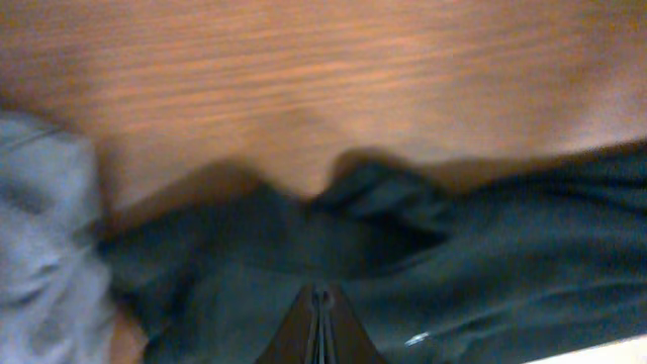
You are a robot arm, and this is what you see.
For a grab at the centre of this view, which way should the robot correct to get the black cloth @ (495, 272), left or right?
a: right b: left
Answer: a
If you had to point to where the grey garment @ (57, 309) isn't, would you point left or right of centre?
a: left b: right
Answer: b
